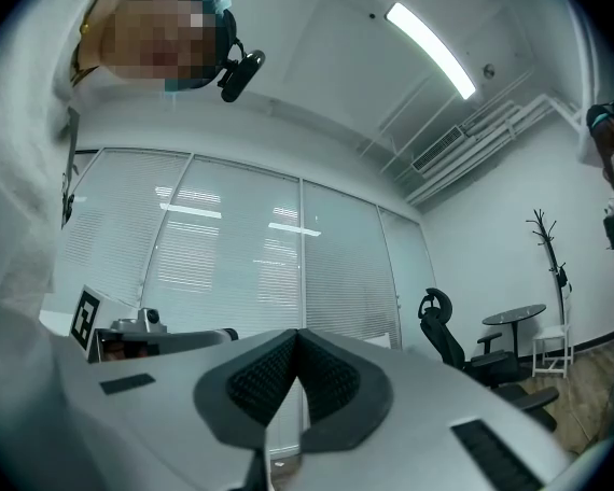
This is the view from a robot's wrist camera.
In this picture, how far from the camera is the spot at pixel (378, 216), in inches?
81.1 in.
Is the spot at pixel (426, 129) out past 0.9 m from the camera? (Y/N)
Y.
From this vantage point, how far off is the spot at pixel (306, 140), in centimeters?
204.2 cm.
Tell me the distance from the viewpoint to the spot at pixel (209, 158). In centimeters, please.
129.4 cm.
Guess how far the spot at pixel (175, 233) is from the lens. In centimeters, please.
96.8 cm.
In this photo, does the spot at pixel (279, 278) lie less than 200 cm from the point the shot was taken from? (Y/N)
Y.
